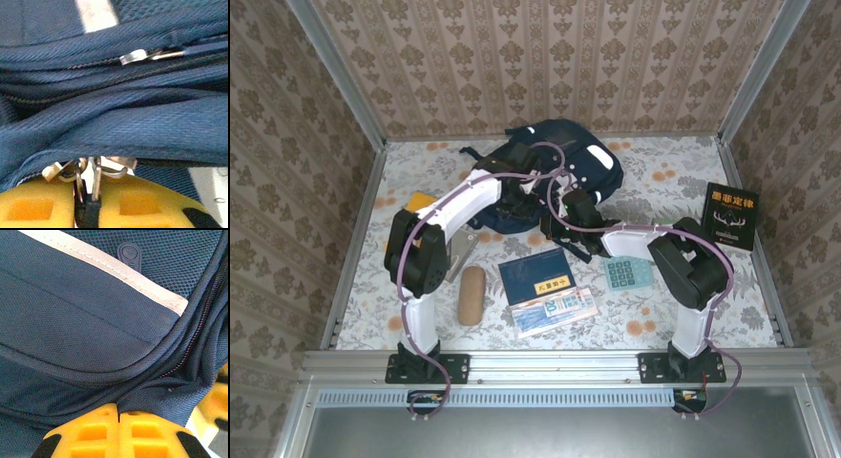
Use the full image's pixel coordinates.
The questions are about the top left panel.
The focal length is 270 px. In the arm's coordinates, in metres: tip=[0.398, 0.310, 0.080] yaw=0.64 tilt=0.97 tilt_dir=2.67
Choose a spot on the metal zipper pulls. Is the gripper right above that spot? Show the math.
Metal zipper pulls: at (98, 167)
Going straight down, the gripper lands at: (83, 178)
Gap right in the image ~ 0.016 m
Gap up in the image ~ 0.002 m
Image right, in the arm's axes = (cos(yaw), sin(yaw)) = (cos(0.64), sin(0.64)) = (0.802, 0.597)
Image up, in the arm's axes = (-sin(yaw), cos(yaw)) = (-0.597, 0.802)
Move = gap right * image right + gap up * image up = 0.016 * (0.802, 0.597) + 0.002 * (-0.597, 0.802) = (0.012, 0.011) m
Goal = tip + move = (0.398, 0.310) + (0.012, 0.011) = (0.410, 0.321) m
Distance to move = sqrt(0.012**2 + 0.011**2) = 0.016 m
Lined up (within 0.02 m)? 0.016 < 0.02, so yes
